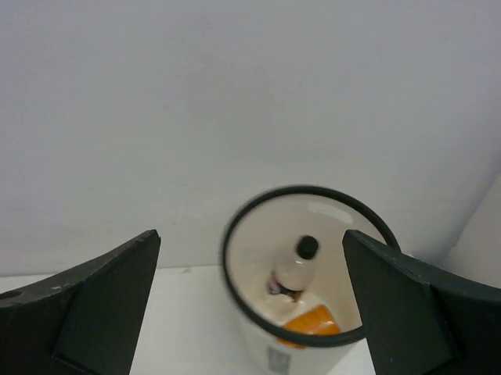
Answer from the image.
- how far ahead along the gripper direction is the small black cap @ x=307, y=246
A. 396 millimeters
B. 134 millimeters
C. 276 millimeters
D. 192 millimeters
- B
- Estimate the left/right move needed to align the gripper with the small black cap @ x=307, y=246.
A. 73 millimeters right
B. 73 millimeters left
- A
